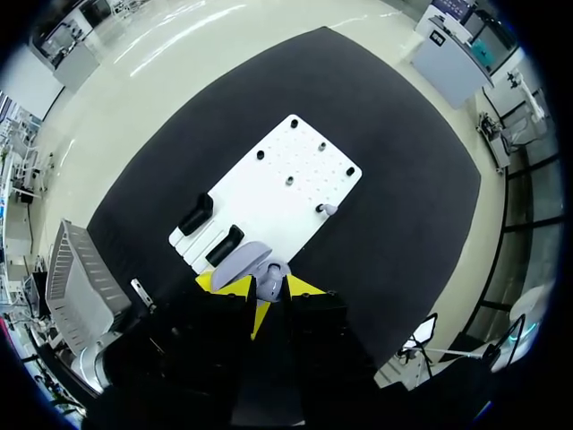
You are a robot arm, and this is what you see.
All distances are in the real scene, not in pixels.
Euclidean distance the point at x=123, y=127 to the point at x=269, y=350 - 54.4 cm
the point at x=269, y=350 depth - 24.5 cm
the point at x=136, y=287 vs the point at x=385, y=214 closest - The point at x=136, y=287
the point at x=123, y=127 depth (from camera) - 30.0 cm
